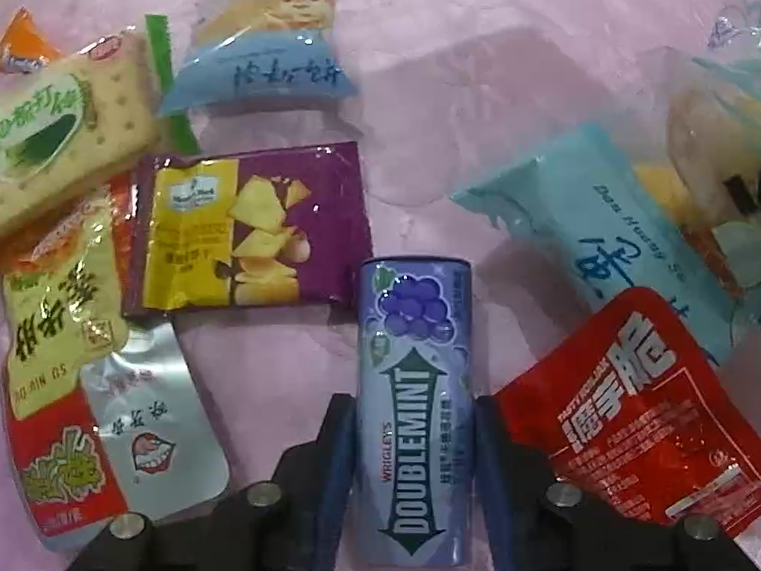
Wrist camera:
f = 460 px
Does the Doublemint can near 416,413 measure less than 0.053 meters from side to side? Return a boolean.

True

